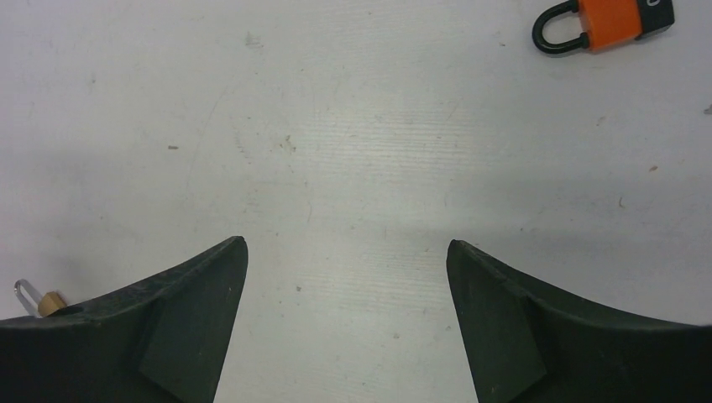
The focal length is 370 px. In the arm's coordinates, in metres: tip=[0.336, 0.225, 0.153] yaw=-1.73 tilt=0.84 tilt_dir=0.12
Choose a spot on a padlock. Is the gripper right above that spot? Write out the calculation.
Padlock: pixel (619, 21)
Spot straight below the gripper: (405, 210)
Gap right in the picture ≈ 0.135 m
Gap up in the picture ≈ 0.123 m
Picture right, in the arm's axes = (cos(yaw), sin(yaw)) = (cos(-1.73), sin(-1.73)) = (-0.159, -0.987)
Picture up, in the arm's axes = (-sin(yaw), cos(yaw)) = (0.987, -0.159)
Move = gap right × picture right + gap up × picture up = 0.135 × (-0.159, -0.987) + 0.123 × (0.987, -0.159) = (0.100, -0.153) m
Target = tip + move = (0.336, 0.225) + (0.100, -0.153) = (0.436, 0.072) m
Distance to move = √(0.100² + (-0.153)²) = 0.183 m
Lined up (within 0.02 m)? 0.183 ≥ 0.02, so no
